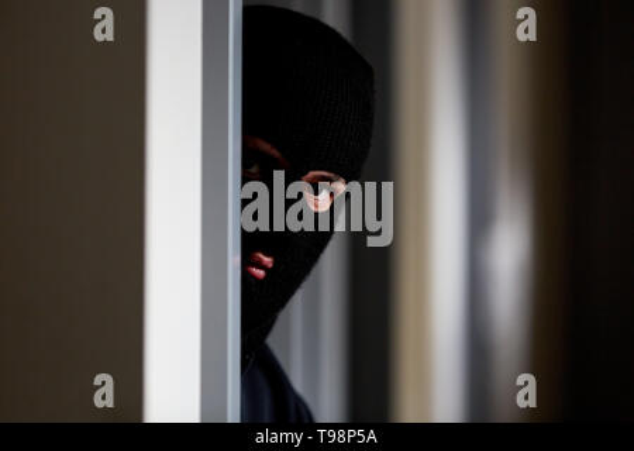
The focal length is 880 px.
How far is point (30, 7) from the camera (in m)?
0.554
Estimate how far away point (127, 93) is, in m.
0.529
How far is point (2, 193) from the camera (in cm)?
56.0
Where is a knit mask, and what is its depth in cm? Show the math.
Pixel: (305, 133)
Edges: (254, 350), (313, 20)
Span in pixels = √((313 − 254)² + (350 − 20)²) = 335 px
True span ≈ 27.0 cm
Depth = focal length × true span ÷ span in pixels = 880 × 27.0 ÷ 335 = 70.9 cm
